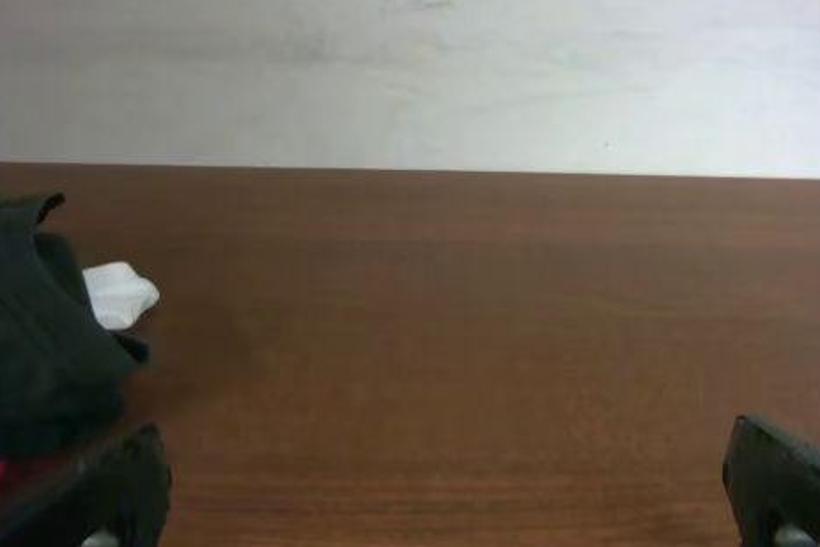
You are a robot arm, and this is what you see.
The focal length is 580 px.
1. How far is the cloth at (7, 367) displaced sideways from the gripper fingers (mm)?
195 mm left.
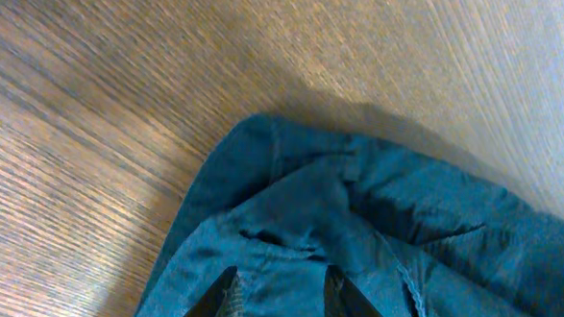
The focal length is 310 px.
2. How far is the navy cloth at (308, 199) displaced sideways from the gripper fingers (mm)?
12 mm right.
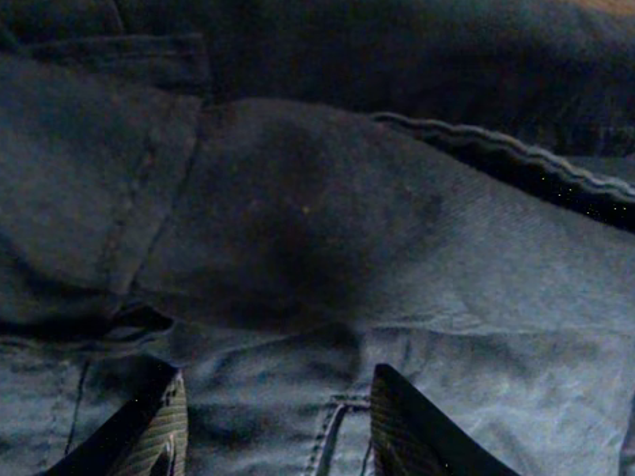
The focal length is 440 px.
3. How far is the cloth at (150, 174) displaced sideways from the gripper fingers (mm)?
23 mm left.
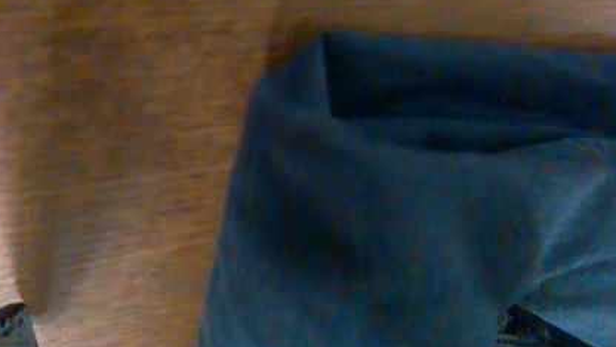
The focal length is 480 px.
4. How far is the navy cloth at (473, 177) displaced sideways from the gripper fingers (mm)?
49 mm right.
